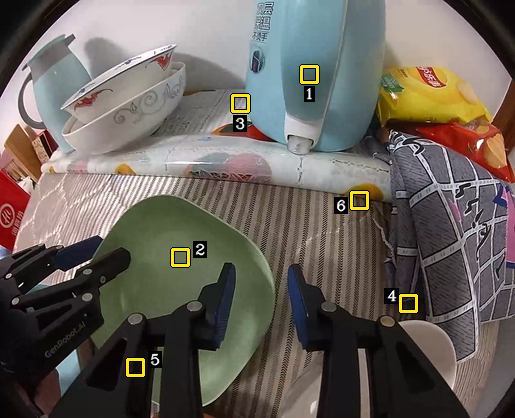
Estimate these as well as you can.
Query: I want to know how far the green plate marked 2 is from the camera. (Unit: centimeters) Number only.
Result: 14.6
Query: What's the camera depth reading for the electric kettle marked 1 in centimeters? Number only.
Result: 7.8
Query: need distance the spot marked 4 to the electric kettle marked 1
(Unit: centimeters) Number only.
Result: 18.6
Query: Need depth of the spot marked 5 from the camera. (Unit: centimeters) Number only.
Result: 4.2
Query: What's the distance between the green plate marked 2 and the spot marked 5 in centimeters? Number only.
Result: 10.8
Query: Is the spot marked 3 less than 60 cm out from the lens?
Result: Yes.
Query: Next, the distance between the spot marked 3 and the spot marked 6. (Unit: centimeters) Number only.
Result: 20.5
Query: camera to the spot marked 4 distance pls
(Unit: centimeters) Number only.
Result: 12.6
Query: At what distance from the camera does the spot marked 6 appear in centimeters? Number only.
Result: 17.0
